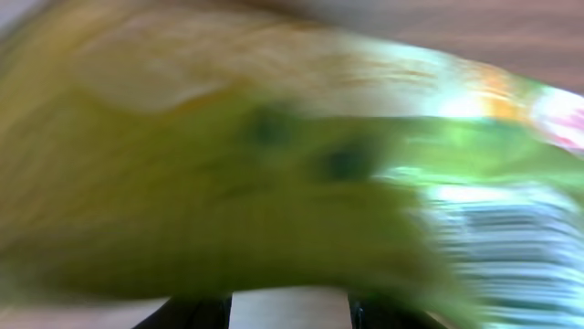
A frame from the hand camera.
Guess how far the surface at (182, 310) is from the lens. Roughly is fine.
=> Around 61 mm.
